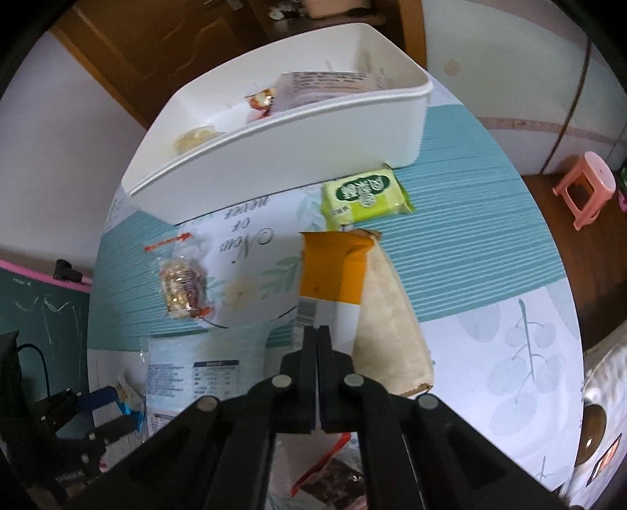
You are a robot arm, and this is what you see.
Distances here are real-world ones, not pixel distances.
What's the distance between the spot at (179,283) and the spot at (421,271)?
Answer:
19.8 cm
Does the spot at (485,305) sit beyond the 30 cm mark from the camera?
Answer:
no
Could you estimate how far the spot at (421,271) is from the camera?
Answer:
16.4 cm
